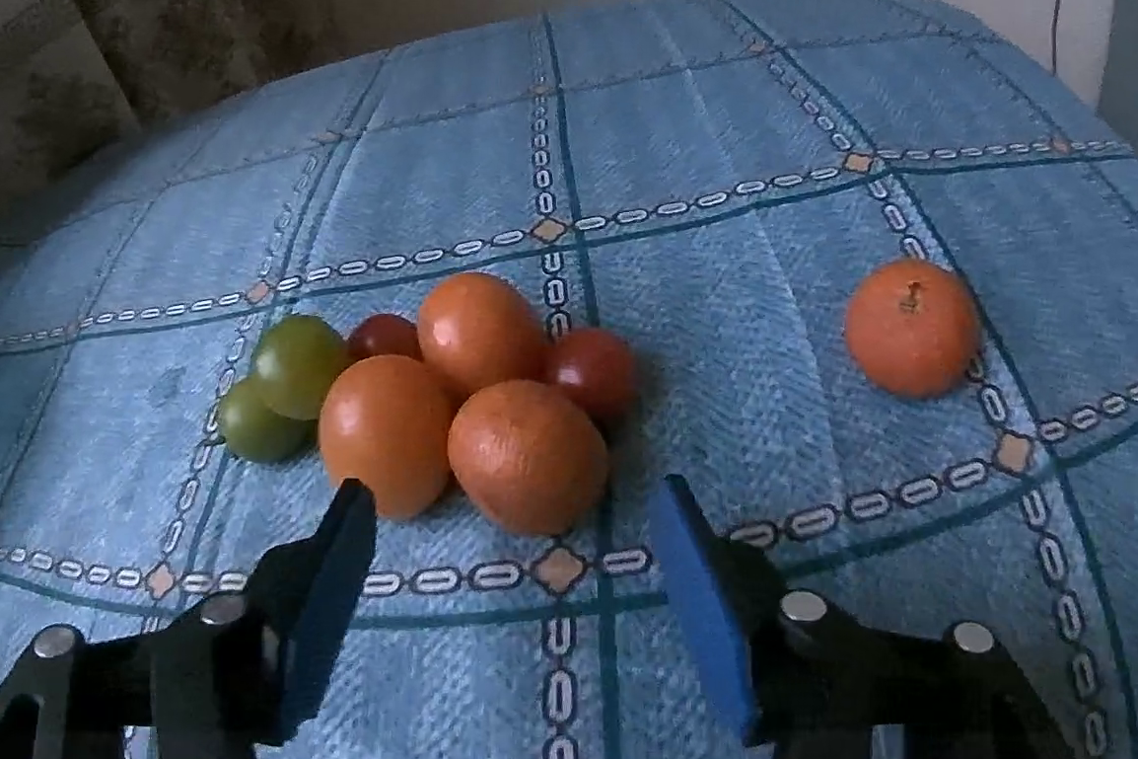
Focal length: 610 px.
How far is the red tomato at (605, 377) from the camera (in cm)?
16.1
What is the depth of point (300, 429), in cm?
17.7
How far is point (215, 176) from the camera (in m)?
0.336
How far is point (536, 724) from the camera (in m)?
0.117
